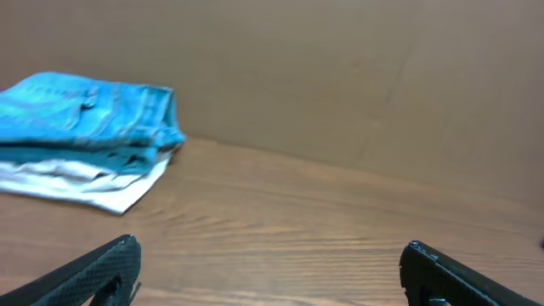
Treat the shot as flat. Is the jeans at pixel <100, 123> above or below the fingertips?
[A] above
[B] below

[A]

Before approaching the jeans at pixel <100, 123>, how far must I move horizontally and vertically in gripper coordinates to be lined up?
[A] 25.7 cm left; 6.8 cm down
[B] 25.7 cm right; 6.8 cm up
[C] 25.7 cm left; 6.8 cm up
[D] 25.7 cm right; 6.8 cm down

[A]

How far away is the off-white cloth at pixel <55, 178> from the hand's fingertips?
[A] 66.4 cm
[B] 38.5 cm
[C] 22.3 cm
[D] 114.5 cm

[B]

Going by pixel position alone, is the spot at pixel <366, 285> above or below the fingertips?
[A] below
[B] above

[A]

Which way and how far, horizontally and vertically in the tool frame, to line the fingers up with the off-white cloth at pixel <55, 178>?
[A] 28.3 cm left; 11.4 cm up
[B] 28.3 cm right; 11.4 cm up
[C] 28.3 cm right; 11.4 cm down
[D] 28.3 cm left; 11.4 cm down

[D]

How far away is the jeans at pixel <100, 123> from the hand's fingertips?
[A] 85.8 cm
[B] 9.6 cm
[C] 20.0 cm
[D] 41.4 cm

[D]

